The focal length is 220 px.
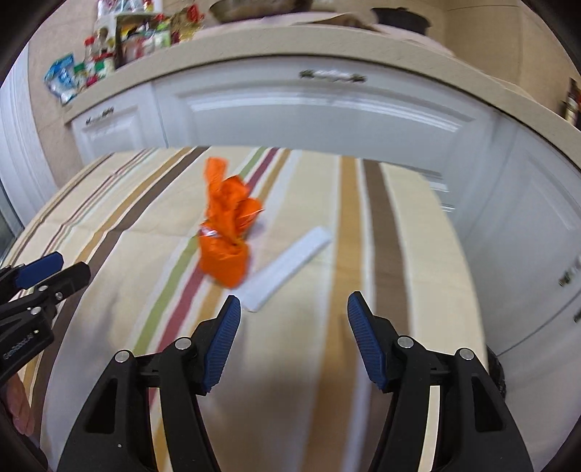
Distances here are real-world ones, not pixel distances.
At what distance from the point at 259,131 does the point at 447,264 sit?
415mm

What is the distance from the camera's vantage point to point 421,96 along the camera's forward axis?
1.030ft

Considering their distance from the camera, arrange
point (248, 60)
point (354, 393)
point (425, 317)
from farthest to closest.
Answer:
point (248, 60)
point (425, 317)
point (354, 393)

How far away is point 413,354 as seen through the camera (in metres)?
0.066

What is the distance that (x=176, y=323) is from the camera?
0.444 feet

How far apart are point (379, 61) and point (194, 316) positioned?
454 millimetres

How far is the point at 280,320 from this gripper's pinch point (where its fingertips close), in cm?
2.0

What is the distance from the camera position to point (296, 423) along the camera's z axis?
0.094m

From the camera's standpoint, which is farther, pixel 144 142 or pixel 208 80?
pixel 144 142

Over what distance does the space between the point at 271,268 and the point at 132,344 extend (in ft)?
0.407

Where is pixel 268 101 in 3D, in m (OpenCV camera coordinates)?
(-0.048, -0.279, 0.370)

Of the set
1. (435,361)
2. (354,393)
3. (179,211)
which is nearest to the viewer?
(435,361)

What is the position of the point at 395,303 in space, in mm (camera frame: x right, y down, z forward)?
(74, 43, 147)

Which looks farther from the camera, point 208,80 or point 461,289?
point 208,80

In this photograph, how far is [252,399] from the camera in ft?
0.342

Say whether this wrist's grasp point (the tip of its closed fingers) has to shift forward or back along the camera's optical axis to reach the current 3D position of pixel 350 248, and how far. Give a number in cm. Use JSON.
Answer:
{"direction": "forward", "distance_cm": 5.4}

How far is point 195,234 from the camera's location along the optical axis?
0.642 feet

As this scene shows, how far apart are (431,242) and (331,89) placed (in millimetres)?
333

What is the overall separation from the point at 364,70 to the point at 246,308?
0.422m

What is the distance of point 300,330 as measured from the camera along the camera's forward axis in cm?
13.6

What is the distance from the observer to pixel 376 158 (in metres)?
0.440

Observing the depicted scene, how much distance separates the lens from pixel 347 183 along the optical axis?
0.256m

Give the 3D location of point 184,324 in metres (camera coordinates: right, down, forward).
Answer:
(-0.076, 0.056, 0.135)

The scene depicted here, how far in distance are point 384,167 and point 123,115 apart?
598 mm

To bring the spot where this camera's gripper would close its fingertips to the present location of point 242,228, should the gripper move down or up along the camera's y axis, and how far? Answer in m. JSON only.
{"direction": "up", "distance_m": 0.048}

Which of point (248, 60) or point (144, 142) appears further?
point (144, 142)

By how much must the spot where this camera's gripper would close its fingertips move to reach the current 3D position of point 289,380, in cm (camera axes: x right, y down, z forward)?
(-0.3, 4.4, -1.6)
